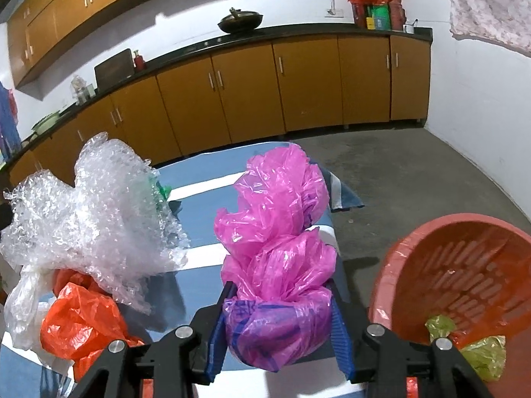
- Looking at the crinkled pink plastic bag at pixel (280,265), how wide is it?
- I'd estimate 5.6 centimetres.
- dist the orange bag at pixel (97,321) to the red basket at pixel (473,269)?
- Estimated: 39.4 centimetres.
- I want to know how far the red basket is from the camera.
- Estimated at 23.4 centimetres.
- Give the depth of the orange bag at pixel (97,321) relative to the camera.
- Roughly 10.4 centimetres.
